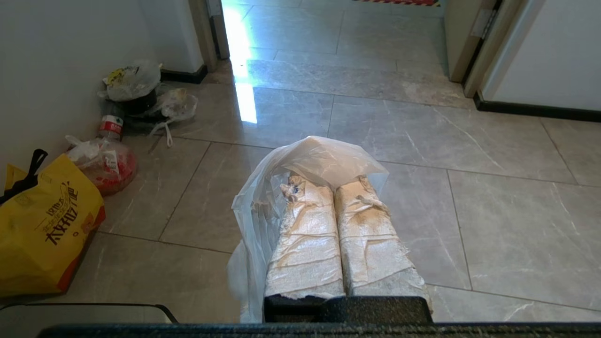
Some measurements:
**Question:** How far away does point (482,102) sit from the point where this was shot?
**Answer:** 121.9 cm.

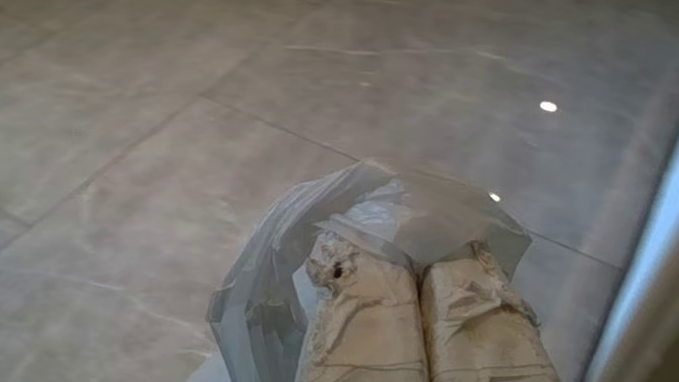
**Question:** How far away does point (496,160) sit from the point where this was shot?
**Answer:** 114.8 cm.

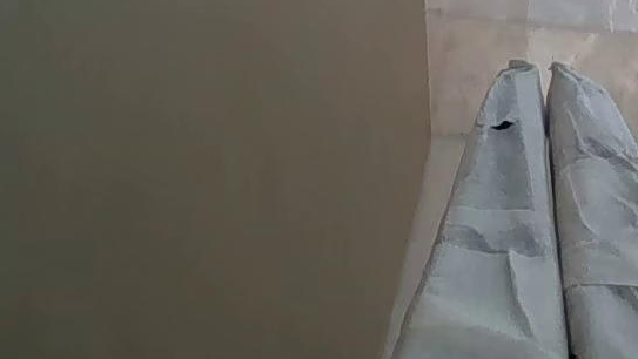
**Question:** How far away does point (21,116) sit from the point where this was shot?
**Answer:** 24.7 cm.

